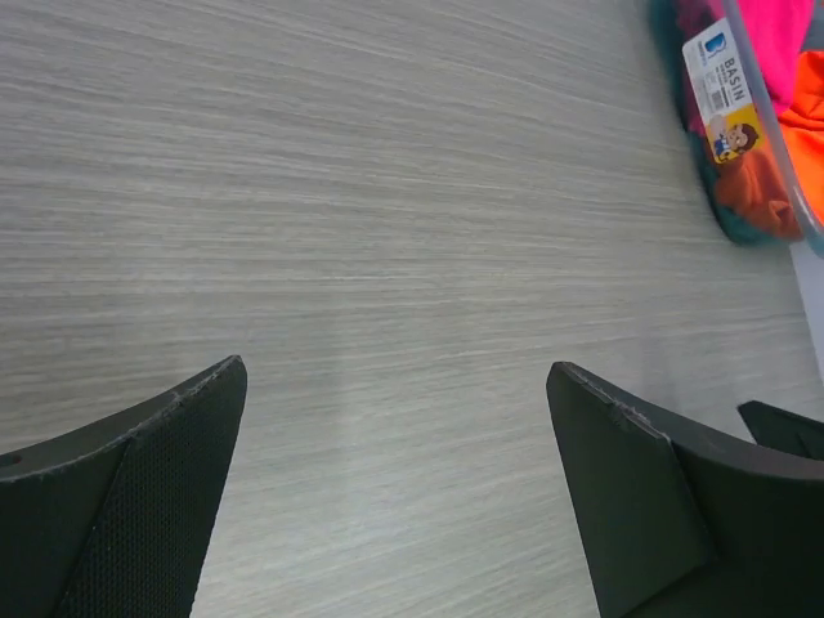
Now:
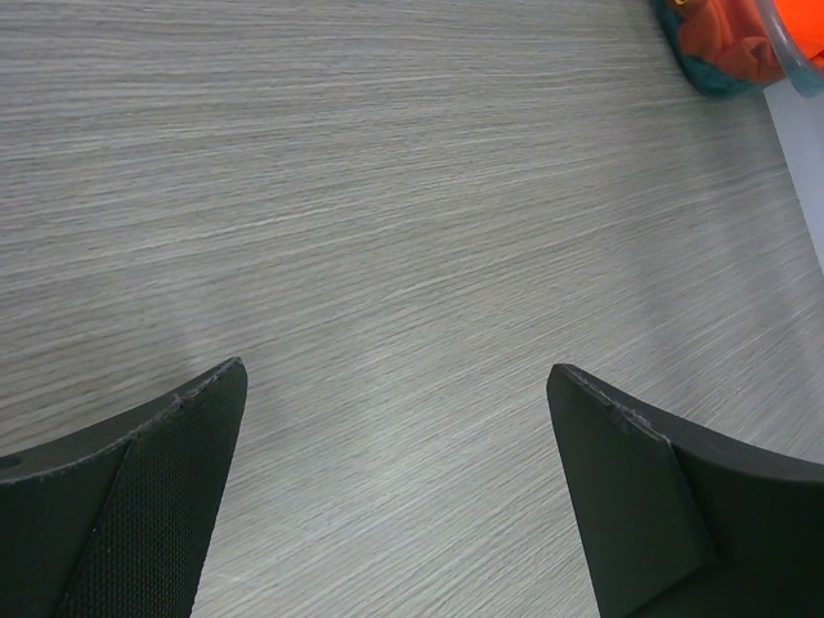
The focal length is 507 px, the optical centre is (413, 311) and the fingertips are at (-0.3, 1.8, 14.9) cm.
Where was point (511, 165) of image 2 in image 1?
[556, 270]
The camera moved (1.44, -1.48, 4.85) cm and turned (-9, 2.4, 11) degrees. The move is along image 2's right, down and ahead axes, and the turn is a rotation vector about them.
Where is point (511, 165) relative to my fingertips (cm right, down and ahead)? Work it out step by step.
Same point in image 1: (556, 270)
Lens distortion: small
With the camera's turn undone = (556, 270) rotated by (9, -2.4, -11) degrees = (519, 164)
Parallax in x = 519 − 511 = 8 px, too small to triangulate
Estimated depth ≈ 32.9 cm
Right of the camera = (x − centre x) × depth / focal length = (511 − 413) × 32.9 / 507 = 6.4 cm
Down from the camera = (y − centre y) × depth / focal length = (165 − 311) × 32.9 / 507 = -9.5 cm
Offset = (right, down, depth) − fingertips = (6.4, -9.5, 32.9) − (-0.3, 1.8, 14.9) = (6.7, -11.3, 18.0) cm
If I closed now, would that point be between the fingertips? no
